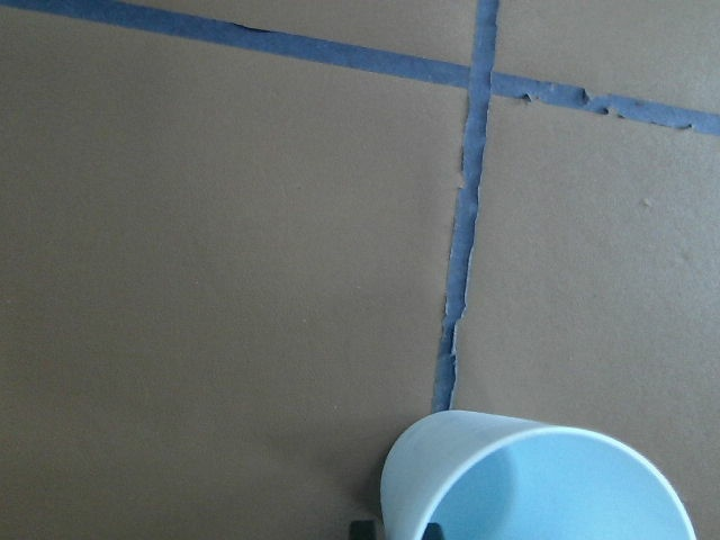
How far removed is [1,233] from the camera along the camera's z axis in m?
0.190

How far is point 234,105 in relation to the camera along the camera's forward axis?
20.5 centimetres

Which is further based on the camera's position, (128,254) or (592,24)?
(592,24)

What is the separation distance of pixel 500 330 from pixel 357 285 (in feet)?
0.200

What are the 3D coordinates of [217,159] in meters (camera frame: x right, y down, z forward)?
(-0.055, -0.044, 0.202)

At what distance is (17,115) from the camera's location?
193 millimetres

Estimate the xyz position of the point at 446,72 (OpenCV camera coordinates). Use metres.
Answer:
(0.036, -0.083, 0.217)

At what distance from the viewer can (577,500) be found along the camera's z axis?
193mm

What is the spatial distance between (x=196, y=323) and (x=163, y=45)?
108 millimetres

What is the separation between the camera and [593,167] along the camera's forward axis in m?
0.223

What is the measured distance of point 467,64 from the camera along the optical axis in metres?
0.219

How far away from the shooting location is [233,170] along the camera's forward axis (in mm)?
203

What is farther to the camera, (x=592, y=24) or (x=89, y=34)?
(x=592, y=24)

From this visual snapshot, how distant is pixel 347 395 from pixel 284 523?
5.2 centimetres

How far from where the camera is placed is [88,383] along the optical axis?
190 mm

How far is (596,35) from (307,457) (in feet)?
0.705

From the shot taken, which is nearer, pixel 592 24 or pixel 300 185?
pixel 300 185

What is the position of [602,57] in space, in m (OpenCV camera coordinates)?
(0.105, -0.094, 0.227)

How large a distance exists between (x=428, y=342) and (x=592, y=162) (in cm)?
10.5

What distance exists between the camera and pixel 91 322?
0.191m

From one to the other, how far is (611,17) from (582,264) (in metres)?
0.111
